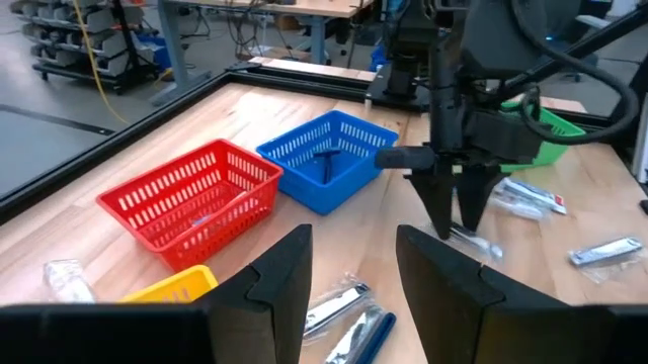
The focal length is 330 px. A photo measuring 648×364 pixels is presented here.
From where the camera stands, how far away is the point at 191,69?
3.00 metres

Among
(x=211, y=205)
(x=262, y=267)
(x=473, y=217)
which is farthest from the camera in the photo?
(x=211, y=205)

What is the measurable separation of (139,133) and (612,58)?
14.367 feet

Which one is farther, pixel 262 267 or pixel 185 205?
pixel 185 205

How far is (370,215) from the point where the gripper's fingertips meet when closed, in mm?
274

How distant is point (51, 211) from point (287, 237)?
40.7cm

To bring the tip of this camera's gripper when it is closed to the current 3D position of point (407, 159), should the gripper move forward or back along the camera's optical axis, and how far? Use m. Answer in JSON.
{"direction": "forward", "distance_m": 0.181}

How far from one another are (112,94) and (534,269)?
3.08m

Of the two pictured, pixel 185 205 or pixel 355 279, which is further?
pixel 185 205

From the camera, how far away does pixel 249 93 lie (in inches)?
25.53

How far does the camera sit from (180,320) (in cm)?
3.4

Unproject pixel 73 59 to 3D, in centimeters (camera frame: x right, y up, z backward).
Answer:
(-202.1, 100.4, -258.6)

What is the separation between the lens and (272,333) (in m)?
0.06

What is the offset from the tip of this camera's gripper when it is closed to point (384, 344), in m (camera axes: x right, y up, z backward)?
(0.036, -0.109, -0.152)

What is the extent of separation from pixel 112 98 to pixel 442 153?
9.670 ft

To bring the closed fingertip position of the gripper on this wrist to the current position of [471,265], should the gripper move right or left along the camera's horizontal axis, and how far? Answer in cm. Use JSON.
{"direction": "right", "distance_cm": 2.3}

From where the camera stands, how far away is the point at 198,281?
0.807 feet

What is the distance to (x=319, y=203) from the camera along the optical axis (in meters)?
0.36

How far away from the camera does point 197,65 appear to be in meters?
3.11

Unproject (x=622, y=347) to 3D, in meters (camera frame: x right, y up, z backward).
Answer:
(0.032, -0.018, -0.035)

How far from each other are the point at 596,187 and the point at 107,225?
61.3 cm

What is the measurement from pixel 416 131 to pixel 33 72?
12.183 ft

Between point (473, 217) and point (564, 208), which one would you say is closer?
point (473, 217)

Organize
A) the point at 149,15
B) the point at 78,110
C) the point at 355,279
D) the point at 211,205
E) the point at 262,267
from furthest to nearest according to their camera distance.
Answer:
1. the point at 149,15
2. the point at 78,110
3. the point at 211,205
4. the point at 355,279
5. the point at 262,267

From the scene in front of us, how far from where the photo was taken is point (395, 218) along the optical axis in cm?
37.8

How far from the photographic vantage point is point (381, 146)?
0.42 m

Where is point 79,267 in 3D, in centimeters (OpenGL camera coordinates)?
(-16.5, -5.5, -21.6)
